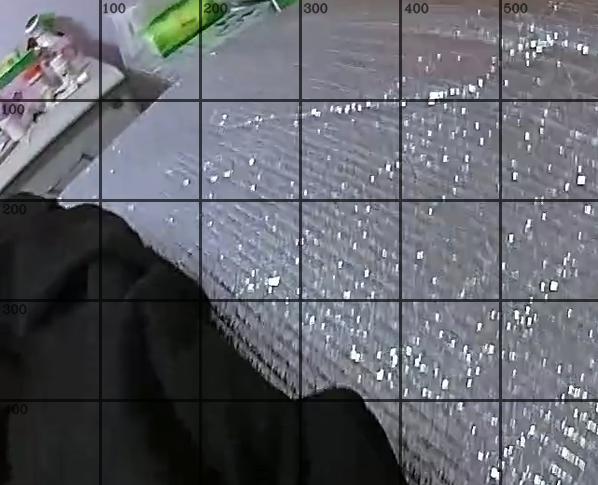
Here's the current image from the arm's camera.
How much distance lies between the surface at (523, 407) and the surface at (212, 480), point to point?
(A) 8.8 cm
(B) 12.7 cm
(A) 8.8 cm

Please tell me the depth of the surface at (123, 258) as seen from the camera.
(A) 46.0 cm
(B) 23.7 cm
(B) 23.7 cm

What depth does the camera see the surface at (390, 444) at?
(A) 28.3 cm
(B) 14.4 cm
(B) 14.4 cm

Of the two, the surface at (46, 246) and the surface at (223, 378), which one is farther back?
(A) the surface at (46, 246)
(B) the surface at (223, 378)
(A) the surface at (46, 246)

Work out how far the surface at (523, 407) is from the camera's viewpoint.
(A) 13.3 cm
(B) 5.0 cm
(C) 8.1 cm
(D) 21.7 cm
(A) 13.3 cm

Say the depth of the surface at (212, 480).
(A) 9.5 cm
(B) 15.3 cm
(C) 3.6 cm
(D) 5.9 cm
(B) 15.3 cm

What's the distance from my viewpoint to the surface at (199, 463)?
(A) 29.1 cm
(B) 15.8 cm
(B) 15.8 cm

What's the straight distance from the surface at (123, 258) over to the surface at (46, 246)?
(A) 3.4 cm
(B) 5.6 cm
(B) 5.6 cm

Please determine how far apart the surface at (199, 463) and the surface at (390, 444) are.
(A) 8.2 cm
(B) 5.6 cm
(B) 5.6 cm

